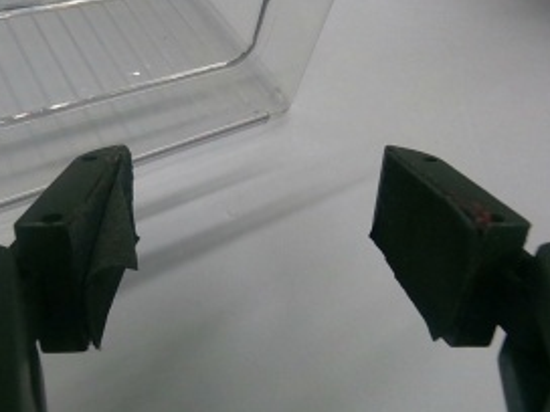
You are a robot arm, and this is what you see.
Question: In the actual world, pixel (379, 81) is how far from pixel (241, 372)? No need to be exact. Spell it out.
Answer: Sixteen centimetres.

Question: What's the z-distance of pixel (441, 61) from the camera? No need to be exact. Spell it out.
Answer: Twenty-four centimetres.

Question: How far is pixel (120, 67) from me, looking through this camera? No need to be exact. Spell it out.
Answer: Eighteen centimetres.

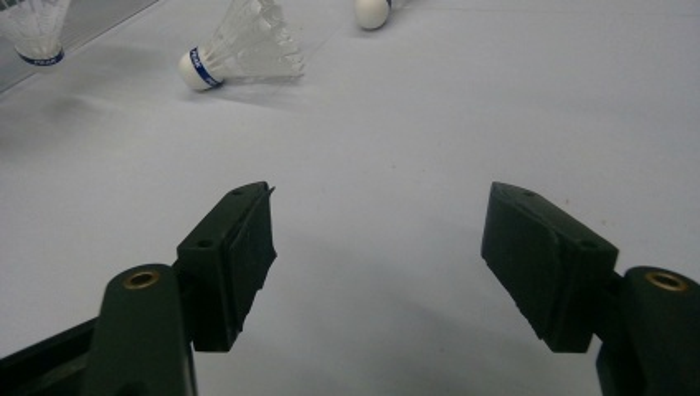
Question: In the actual world, pixel (469, 88) is how far from pixel (510, 304)? No need to be exact. Spell it out.
Answer: Thirteen centimetres.

Question: What's the z-distance of pixel (469, 88) from the camera? No need to be exact. Spell it out.
Answer: Twenty-one centimetres.

Question: How far is pixel (522, 28) from me, looking through this camera? No need to be exact. Spell it out.
Answer: Twenty-four centimetres.

